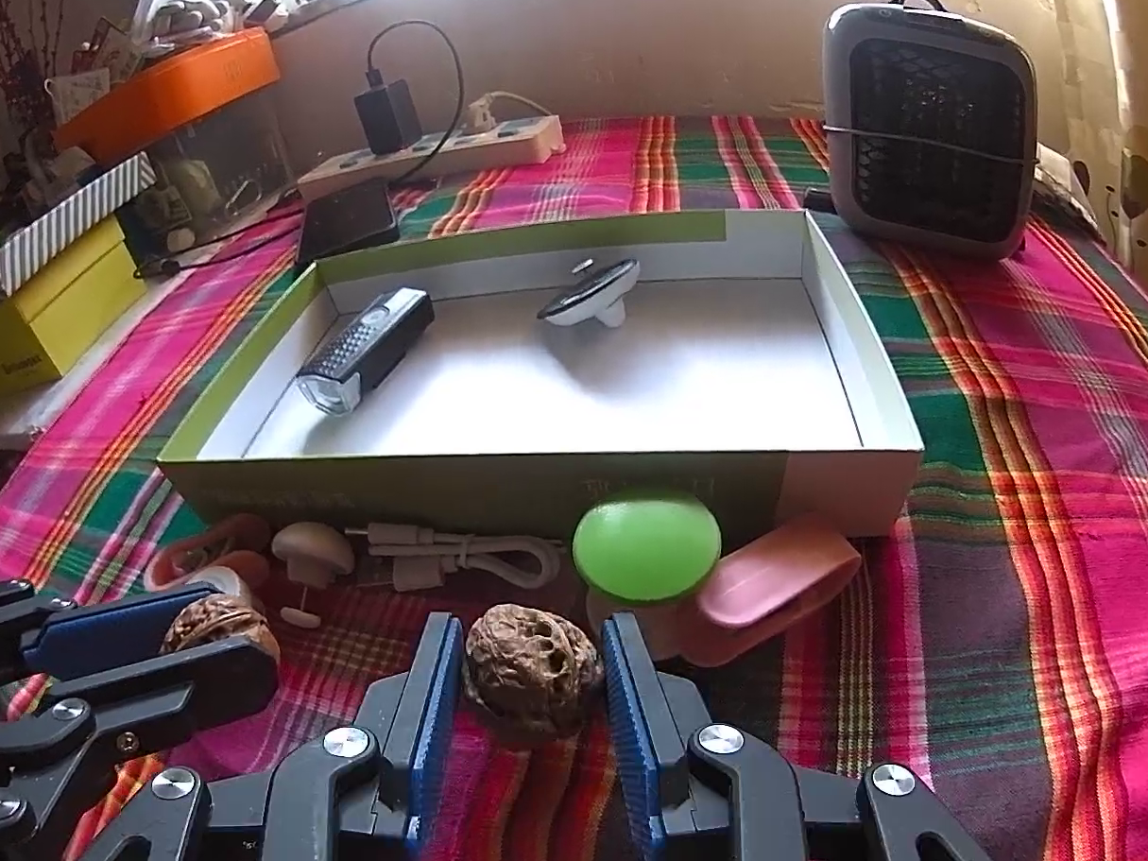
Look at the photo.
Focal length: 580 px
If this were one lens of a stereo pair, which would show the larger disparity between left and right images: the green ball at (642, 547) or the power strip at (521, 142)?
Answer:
the green ball
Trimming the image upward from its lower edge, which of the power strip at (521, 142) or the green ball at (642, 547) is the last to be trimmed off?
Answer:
the power strip
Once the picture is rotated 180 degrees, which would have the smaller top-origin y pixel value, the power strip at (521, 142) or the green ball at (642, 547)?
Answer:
the green ball
